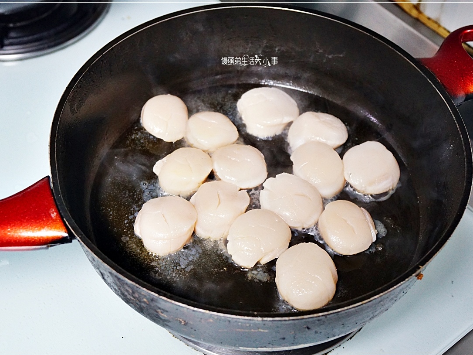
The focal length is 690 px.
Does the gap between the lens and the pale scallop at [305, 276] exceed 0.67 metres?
nope
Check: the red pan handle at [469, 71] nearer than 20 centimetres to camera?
nope
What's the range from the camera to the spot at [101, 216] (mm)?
roughly 494 millimetres
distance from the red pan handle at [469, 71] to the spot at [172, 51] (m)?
roughly 0.231 metres
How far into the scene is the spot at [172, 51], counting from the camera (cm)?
roughly 56.0 centimetres
